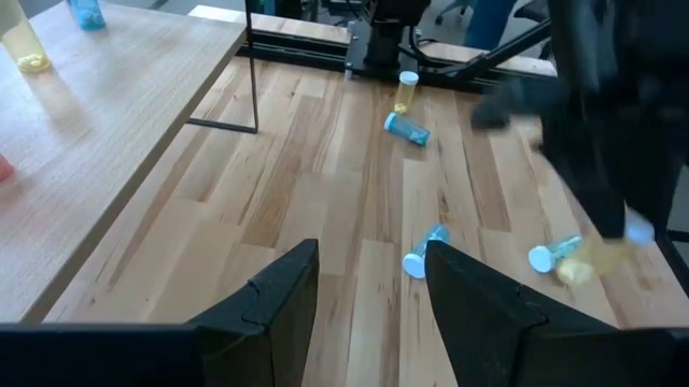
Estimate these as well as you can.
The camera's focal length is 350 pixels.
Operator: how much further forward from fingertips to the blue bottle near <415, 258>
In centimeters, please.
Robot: About 21.0 centimeters, forward only.
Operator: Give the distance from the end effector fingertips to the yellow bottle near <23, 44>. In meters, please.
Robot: 0.337 meters in a straight line.
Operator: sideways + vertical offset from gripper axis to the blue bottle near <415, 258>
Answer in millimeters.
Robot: Move the gripper 57 millimeters right and 122 millimeters down.
